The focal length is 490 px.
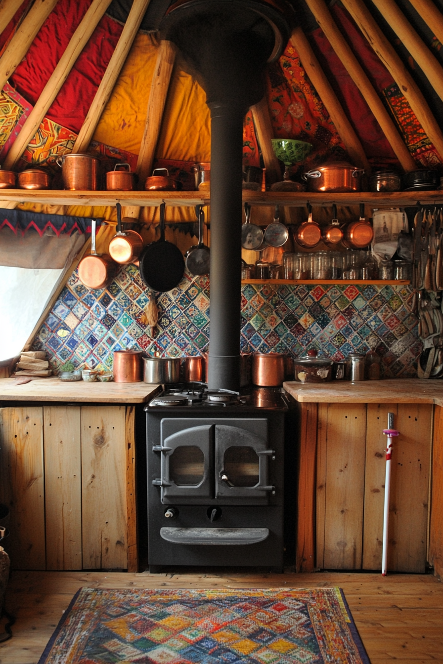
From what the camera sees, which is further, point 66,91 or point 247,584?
point 66,91

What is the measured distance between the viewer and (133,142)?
3258 mm

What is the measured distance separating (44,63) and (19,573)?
291 centimetres

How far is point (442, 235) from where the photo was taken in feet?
10.5

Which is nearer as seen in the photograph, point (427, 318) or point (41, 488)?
point (41, 488)

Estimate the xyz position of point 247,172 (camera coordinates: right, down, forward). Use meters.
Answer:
(0.16, -1.00, 3.09)

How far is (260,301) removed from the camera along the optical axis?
11.3ft

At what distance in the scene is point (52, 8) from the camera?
265 cm

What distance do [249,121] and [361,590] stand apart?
281 centimetres

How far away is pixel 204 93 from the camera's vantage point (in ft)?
10.1

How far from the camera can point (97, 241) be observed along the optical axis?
11.3 feet

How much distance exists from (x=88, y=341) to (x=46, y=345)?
31 centimetres

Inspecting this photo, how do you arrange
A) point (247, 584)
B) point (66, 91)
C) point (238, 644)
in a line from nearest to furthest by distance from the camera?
point (238, 644)
point (247, 584)
point (66, 91)

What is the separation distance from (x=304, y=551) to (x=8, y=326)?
2.37 m

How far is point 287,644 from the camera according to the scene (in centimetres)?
208

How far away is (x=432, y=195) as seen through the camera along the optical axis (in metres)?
3.02

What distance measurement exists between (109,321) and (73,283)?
36cm

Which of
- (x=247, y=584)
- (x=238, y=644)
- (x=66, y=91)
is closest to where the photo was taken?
(x=238, y=644)

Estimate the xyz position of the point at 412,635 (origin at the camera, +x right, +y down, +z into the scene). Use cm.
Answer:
(83, 133, 215)

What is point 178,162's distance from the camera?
333cm

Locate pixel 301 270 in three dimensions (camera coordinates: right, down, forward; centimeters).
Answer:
(54, -42, 333)

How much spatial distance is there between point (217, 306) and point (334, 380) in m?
0.99
